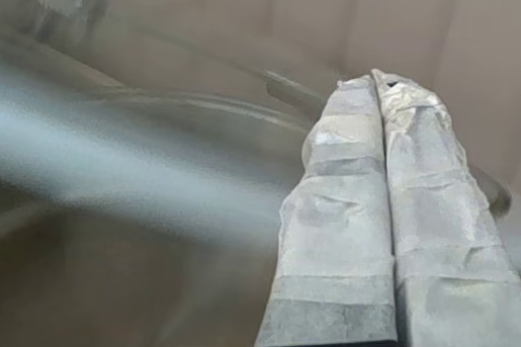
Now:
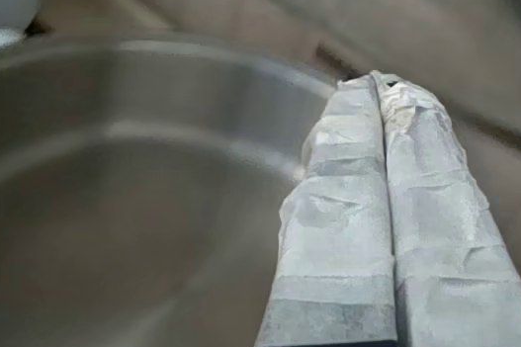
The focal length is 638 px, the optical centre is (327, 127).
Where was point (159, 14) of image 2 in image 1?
[122, 81]
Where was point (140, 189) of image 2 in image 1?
[108, 249]
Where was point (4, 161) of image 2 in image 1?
out of view
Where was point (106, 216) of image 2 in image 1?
[74, 281]
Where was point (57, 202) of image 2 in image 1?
[22, 273]
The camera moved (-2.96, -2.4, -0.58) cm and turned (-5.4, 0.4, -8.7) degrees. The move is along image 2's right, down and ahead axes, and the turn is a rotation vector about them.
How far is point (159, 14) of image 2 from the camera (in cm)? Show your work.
Same point in image 1: (122, 81)
Lens distortion: small
With the camera's turn undone = (122, 81) rotated by (5.4, -0.4, 8.7) degrees = (128, -11)
Disparity in x = 128 - 159 = -31 px
Pixels from centre = 128 - 327 = -199 px
Depth = (focal length × move right - pixels from centre × move ahead) / disparity = (638 × (-2.96) - (-199) × (-0.58)) / (-31) = (-1888.48 - 115.42) / (-31) = -2003.9 / (-31) = 64.6 cm
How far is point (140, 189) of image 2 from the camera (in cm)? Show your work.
Same point in image 1: (108, 249)
Lens distortion: small
With the camera's turn undone = (108, 249) rotated by (5.4, -0.4, 8.7) degrees = (94, 154)
Disparity in x = 94 - 140 = -46 px
Pixels from centre = 94 - 327 = -233 px
Depth = (focal length × move right - pixels from centre × move ahead) / disparity = (638 × (-2.96) - (-233) × (-0.58)) / (-46) = (-1888.48 - 135.14) / (-46) = -2023.62 / (-46) = 44.0 cm
